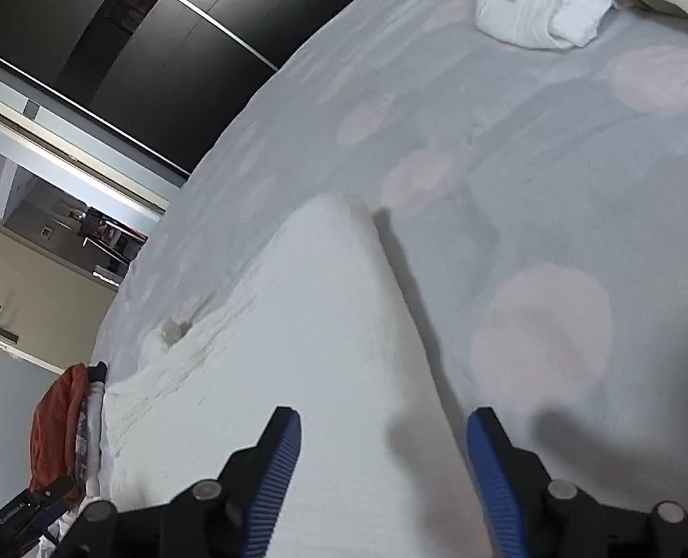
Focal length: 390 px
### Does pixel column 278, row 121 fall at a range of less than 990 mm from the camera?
Yep

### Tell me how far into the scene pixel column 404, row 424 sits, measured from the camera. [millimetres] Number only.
157

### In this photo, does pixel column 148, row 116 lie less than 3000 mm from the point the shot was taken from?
Yep

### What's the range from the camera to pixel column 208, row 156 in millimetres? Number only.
904

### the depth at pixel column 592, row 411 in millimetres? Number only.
122

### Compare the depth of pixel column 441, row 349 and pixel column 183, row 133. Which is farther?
pixel column 183, row 133

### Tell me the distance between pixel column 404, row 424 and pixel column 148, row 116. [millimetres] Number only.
2018

